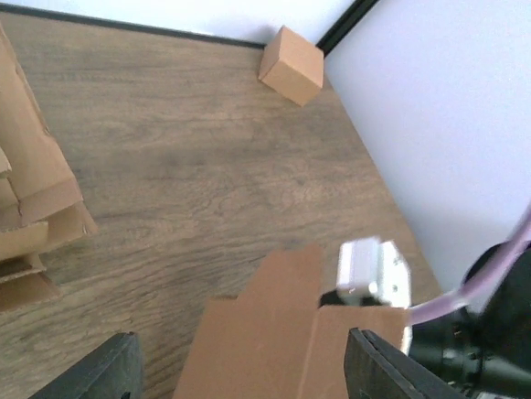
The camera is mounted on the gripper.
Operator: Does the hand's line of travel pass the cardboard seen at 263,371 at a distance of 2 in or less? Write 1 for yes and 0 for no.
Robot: 0
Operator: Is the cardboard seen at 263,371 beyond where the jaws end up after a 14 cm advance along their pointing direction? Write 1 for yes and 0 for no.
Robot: 0
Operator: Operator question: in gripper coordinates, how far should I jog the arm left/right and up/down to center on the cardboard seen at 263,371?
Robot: 0.5 in right, then 4.2 in down
